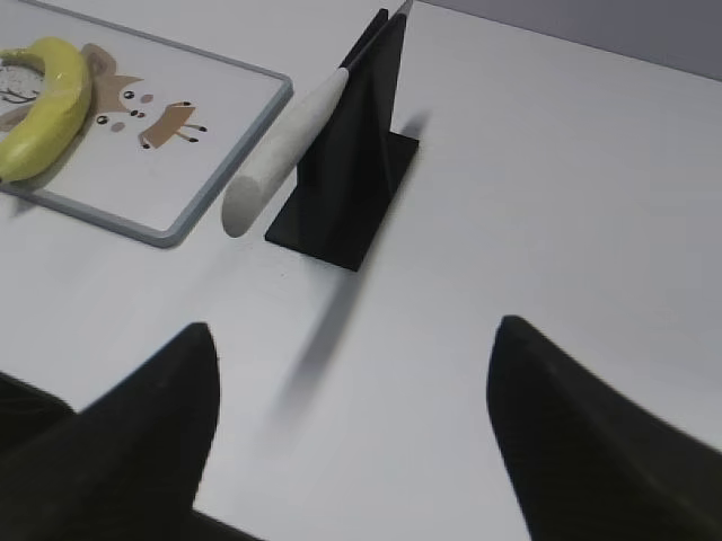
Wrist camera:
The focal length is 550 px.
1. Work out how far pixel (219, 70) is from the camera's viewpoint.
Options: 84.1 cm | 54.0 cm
54.0 cm
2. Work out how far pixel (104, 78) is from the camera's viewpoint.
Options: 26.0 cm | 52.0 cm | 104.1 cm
52.0 cm
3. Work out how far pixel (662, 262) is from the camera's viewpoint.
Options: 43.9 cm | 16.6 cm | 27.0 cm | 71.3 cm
43.9 cm
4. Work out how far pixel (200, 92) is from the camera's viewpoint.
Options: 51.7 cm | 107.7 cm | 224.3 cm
51.7 cm
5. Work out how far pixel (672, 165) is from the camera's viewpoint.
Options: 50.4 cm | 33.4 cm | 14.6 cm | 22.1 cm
50.4 cm
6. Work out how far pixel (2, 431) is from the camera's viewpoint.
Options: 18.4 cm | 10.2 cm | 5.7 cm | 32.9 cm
32.9 cm
